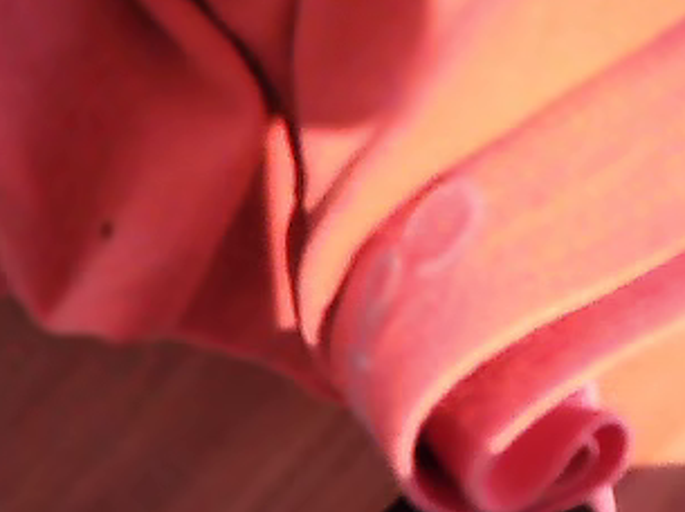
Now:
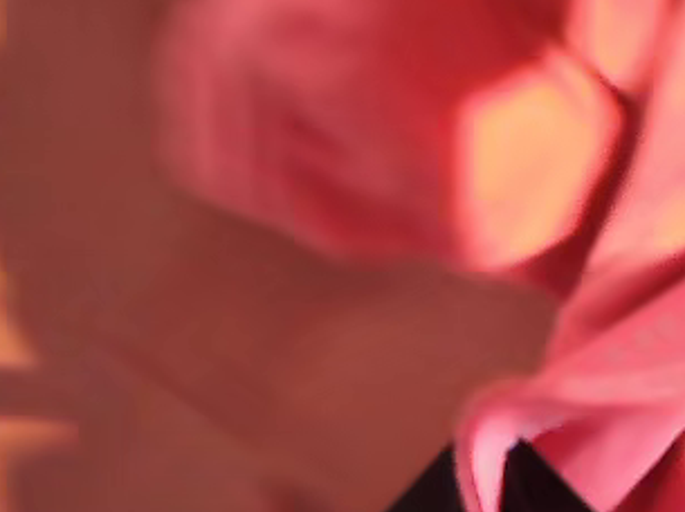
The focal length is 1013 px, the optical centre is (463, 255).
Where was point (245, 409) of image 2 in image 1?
out of view
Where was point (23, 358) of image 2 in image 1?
out of view
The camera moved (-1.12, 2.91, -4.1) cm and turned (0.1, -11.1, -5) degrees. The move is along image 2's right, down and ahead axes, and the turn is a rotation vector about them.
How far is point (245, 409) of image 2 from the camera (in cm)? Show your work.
In image 1: out of view, so can't triangulate
Estimated depth ≈ 20.7 cm
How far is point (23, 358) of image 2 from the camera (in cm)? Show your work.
In image 1: out of view, so can't triangulate
Estimated depth ≈ 21.1 cm
